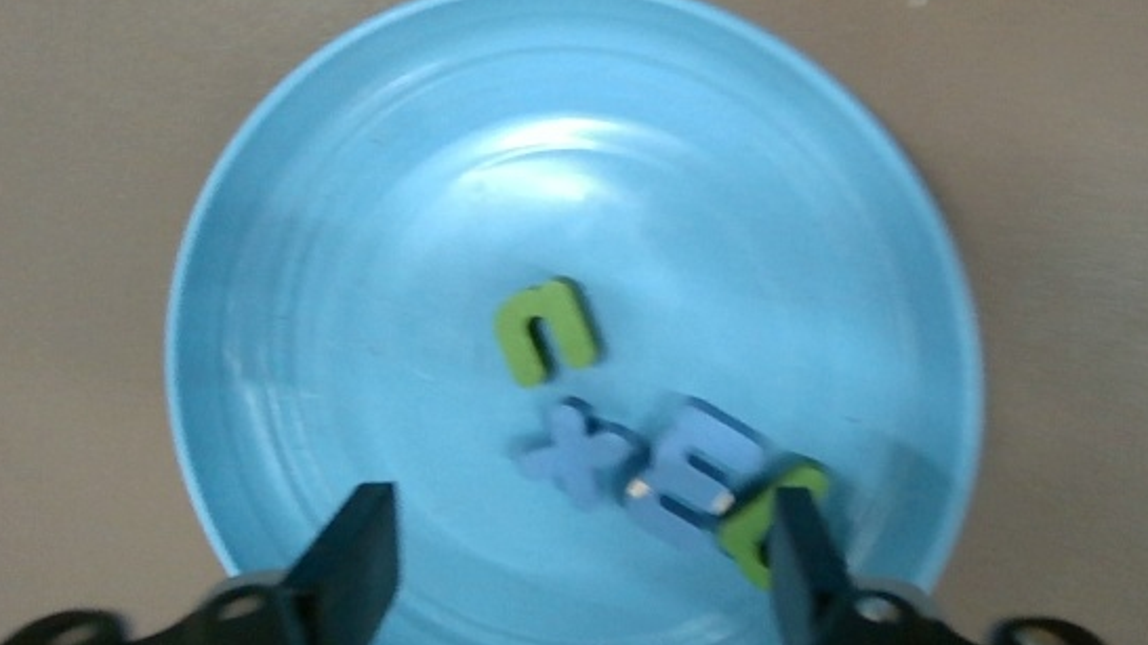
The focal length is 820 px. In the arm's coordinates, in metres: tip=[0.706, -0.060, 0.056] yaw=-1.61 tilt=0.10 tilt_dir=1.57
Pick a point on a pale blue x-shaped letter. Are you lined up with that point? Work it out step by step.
Pale blue x-shaped letter: pixel (579, 452)
Where the gripper would land: (612, 459)
Offset right in the image: about -0.009 m
Offset up in the image: about 0.002 m
Image right, in the arm's axes = (cos(yaw), sin(yaw)) = (cos(-1.61), sin(-1.61)) = (-0.039, -0.999)
Image up, in the arm's axes = (-sin(yaw), cos(yaw)) = (0.999, -0.039)
Move = offset right * image right + offset up * image up = -0.009 * (-0.039, -0.999) + 0.002 * (0.999, -0.039) = (0.002, 0.009) m
Target = tip + move = (0.706, -0.060) + (0.002, 0.009) = (0.708, -0.051) m
Distance to move = sqrt(0.002^2 + 0.009^2) = 0.009 m
Lined up (within 0.02 m)? 0.009 < 0.02, so yes
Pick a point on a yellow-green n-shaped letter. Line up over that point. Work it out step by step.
Yellow-green n-shaped letter: pixel (549, 326)
Where the gripper would land: (612, 459)
Offset right in the image: about -0.016 m
Offset up in the image: about 0.034 m
Image right, in the arm's axes = (cos(yaw), sin(yaw)) = (cos(-1.61), sin(-1.61)) = (-0.039, -0.999)
Image up, in the arm's axes = (-sin(yaw), cos(yaw)) = (0.999, -0.039)
Move = offset right * image right + offset up * image up = -0.016 * (-0.039, -0.999) + 0.034 * (0.999, -0.039) = (0.035, 0.015) m
Target = tip + move = (0.706, -0.060) + (0.035, 0.015) = (0.741, -0.045) m
Distance to move = sqrt(0.035^2 + 0.015^2) = 0.038 m
Lined up before the move (within 0.02 m)? 0.038 >= 0.02, so no
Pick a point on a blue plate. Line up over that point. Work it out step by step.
Blue plate: pixel (335, 190)
Where the gripper would land: (612, 459)
Offset right in the image: about -0.070 m
Offset up in the image: about 0.071 m
Image right, in the arm's axes = (cos(yaw), sin(yaw)) = (cos(-1.61), sin(-1.61)) = (-0.039, -0.999)
Image up, in the arm's axes = (-sin(yaw), cos(yaw)) = (0.999, -0.039)
Move = offset right * image right + offset up * image up = -0.070 * (-0.039, -0.999) + 0.071 * (0.999, -0.039) = (0.074, 0.067) m
Target = tip + move = (0.706, -0.060) + (0.074, 0.067) = (0.780, 0.007) m
Distance to move = sqrt(0.074^2 + 0.067^2) = 0.100 m
Lined up before the move (within 0.02 m)? 0.100 >= 0.02, so no
